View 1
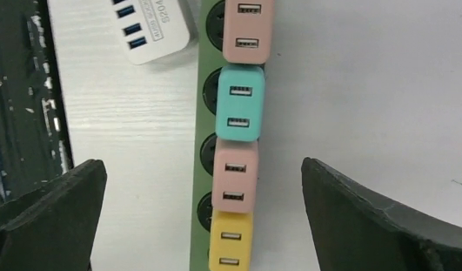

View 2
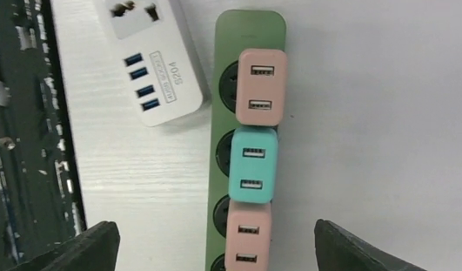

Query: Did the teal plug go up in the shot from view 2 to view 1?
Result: Yes
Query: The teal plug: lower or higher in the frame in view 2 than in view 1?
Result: Lower
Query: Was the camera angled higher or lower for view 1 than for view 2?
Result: Lower
